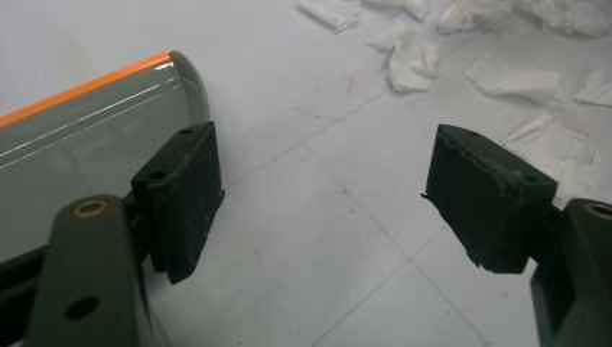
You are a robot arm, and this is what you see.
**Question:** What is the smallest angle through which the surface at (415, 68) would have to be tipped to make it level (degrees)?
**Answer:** 7

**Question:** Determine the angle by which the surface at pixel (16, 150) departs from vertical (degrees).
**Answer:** 77

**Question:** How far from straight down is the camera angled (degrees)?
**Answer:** 30

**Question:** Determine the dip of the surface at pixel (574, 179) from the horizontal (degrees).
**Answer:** 1

